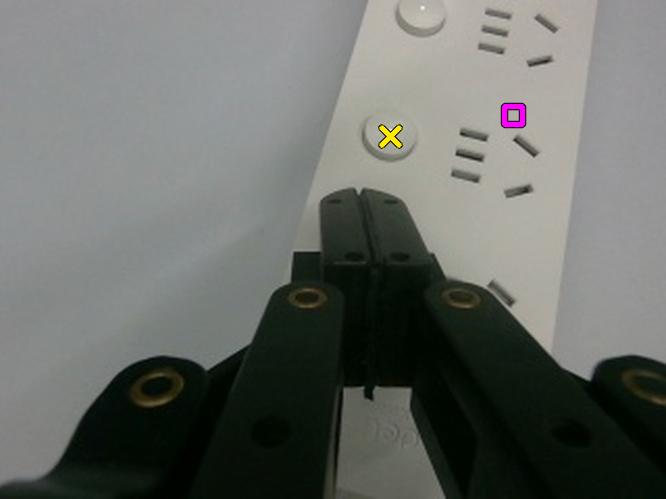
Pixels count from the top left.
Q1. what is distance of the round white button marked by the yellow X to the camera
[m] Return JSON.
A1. {"result_m": 0.120}

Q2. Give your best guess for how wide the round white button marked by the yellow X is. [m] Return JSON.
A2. {"result_m": 0.015}

